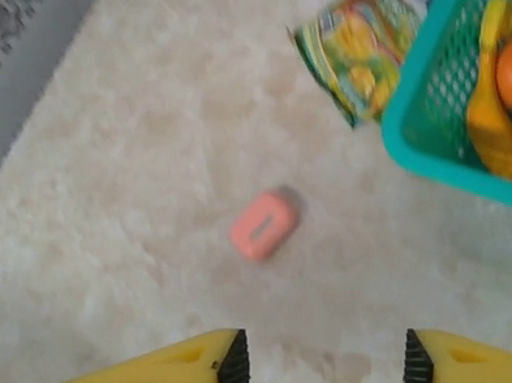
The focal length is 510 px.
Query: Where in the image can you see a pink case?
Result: (x=265, y=224)
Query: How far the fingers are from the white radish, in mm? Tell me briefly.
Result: I'd need a view that shows the white radish, and this one doesn't.
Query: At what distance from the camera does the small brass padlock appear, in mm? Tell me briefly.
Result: I can't answer that: there isn't a small brass padlock in the photo.
